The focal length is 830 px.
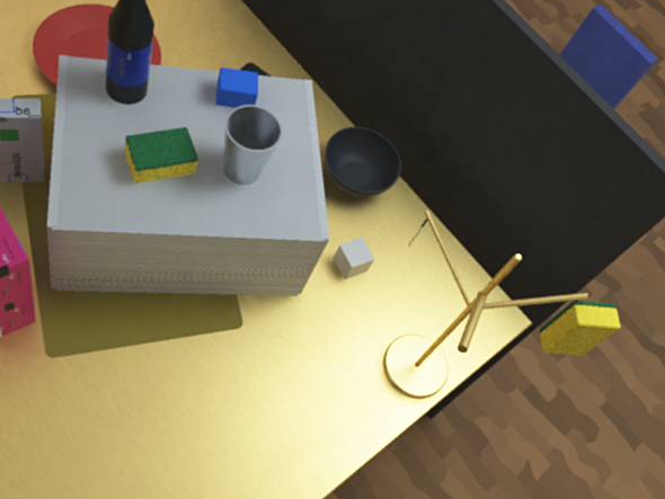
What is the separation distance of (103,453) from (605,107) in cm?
88.5

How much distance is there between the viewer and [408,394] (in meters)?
1.297

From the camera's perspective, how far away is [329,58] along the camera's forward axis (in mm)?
1678

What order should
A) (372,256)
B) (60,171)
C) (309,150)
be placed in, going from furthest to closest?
(372,256) → (309,150) → (60,171)

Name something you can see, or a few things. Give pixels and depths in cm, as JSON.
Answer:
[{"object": "block", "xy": [237, 88], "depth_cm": 123.4}, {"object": "bowl", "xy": [362, 161], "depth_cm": 150.7}, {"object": "sponge", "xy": [579, 328], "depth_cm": 113.6}]

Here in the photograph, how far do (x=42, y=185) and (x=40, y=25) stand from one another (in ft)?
1.046

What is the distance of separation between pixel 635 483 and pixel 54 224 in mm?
1686

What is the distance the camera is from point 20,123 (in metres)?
1.187

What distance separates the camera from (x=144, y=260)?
118.9 centimetres

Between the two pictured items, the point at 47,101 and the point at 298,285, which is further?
the point at 47,101

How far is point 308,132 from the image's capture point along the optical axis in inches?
50.36

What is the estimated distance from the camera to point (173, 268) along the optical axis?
121.8cm

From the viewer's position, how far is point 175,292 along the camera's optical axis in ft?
4.223

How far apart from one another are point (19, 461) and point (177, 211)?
0.396 meters

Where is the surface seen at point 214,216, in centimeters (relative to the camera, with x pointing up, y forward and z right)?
(4.6, 116.3, -16.5)

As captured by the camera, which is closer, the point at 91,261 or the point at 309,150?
the point at 91,261

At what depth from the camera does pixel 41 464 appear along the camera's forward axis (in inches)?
44.04

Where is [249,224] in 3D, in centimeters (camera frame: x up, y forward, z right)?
(3.5, 117.1, -11.7)
